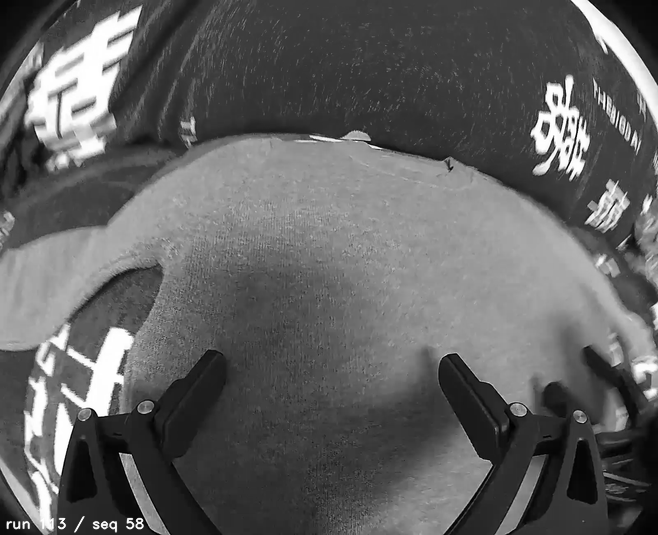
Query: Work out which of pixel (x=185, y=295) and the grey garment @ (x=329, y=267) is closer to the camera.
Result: Pretty sure it's pixel (x=185, y=295).
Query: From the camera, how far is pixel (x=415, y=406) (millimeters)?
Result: 105 millimetres or so.
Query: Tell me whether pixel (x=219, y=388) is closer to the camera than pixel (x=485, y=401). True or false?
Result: false
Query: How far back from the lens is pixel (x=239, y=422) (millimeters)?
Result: Maybe 87 millimetres.
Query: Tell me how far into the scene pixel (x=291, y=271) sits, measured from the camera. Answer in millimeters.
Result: Maybe 126 millimetres.
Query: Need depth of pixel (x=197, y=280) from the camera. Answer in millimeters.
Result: Somewhere near 112 millimetres.
